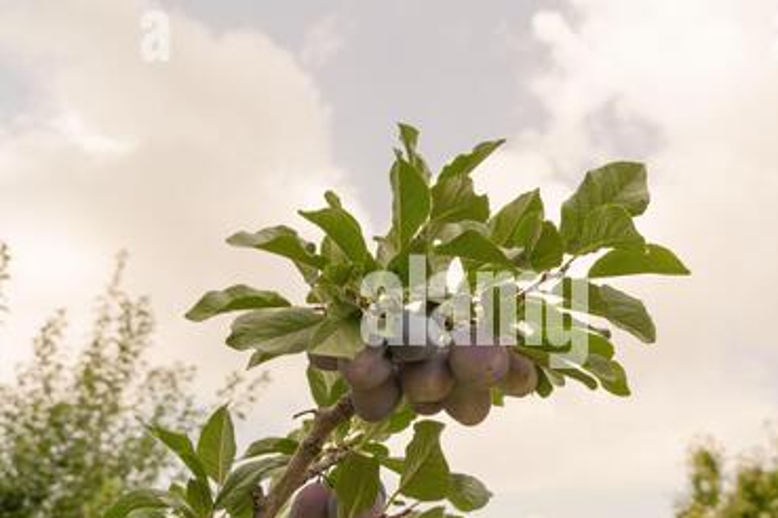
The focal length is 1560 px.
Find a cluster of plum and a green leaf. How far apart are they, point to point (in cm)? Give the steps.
Cluster of plum: at (433, 377), depth ≈ 109.8 cm
Green leaf: at (235, 302), depth ≈ 113.4 cm
Difference across the image ≈ 15.5 cm
Depth difference = 113.4 − 109.8 = 3.6 cm
Total distance = √(difference across the image² + depth difference²) = √(15.5² + 3.6²) = 15.9 cm
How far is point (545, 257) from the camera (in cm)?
113.1
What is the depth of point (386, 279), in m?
1.098
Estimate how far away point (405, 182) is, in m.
1.106
